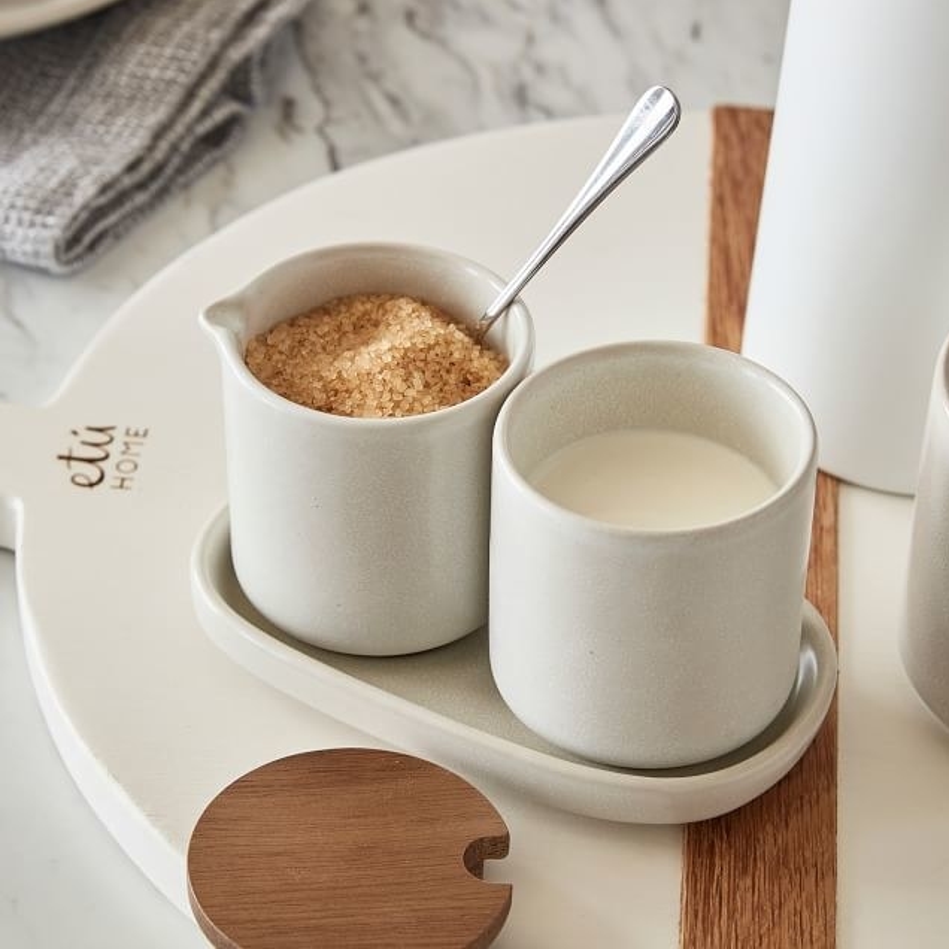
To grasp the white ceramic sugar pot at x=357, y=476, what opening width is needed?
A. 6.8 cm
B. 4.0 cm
A
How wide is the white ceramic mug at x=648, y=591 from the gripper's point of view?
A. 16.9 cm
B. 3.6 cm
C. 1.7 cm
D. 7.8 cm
D
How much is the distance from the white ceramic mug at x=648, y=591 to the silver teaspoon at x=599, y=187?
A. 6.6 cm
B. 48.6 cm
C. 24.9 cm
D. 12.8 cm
D
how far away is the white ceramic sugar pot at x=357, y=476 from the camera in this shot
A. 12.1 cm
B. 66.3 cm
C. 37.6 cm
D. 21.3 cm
B
